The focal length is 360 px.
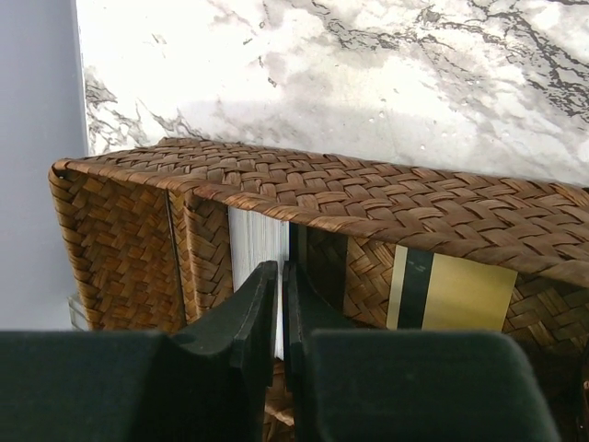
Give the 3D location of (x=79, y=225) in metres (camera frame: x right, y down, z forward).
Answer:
(-0.124, 0.000, 0.203)

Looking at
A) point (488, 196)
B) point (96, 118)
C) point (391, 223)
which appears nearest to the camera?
point (391, 223)

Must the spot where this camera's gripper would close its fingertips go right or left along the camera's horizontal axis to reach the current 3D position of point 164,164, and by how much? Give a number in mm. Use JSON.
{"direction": "left", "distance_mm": 56}

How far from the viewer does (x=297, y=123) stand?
0.633 feet

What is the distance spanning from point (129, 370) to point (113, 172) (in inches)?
5.66

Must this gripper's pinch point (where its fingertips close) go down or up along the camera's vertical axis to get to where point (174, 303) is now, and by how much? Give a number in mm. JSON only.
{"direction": "down", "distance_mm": 43}

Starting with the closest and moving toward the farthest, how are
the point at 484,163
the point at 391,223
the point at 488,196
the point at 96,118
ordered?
the point at 391,223 < the point at 488,196 < the point at 484,163 < the point at 96,118

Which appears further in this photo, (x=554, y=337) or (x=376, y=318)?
(x=376, y=318)

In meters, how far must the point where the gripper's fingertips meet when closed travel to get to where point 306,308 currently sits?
0.056

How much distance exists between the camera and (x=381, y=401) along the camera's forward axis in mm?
30

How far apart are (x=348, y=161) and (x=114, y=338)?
0.153 meters

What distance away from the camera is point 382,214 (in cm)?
11.5

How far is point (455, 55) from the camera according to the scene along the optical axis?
0.477ft

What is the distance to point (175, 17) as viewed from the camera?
21.3cm

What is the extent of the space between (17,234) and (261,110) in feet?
0.959

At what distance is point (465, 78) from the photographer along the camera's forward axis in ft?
0.479

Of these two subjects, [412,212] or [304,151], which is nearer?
[412,212]

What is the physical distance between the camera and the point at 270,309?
121 millimetres

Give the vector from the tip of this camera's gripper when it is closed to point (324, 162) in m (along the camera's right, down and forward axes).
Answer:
(0.020, -0.049, 0.024)

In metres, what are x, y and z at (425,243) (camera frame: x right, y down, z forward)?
(0.035, 0.005, 0.098)

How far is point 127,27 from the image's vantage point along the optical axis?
0.236 m

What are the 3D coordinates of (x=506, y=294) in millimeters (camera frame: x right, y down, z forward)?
(92, 30, 157)

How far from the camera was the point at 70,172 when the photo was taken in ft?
0.619

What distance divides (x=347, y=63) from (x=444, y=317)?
13.1 centimetres

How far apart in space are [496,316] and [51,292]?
43.5cm

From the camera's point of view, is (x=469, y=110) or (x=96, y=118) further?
(x=96, y=118)

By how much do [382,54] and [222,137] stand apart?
10.8 centimetres
